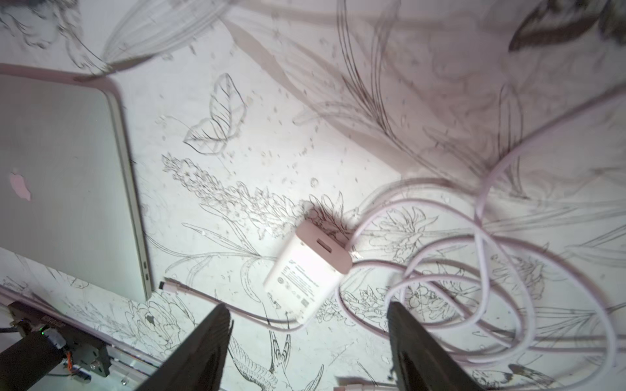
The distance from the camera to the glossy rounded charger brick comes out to 15.5 cm.
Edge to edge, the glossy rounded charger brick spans 4.4 cm.
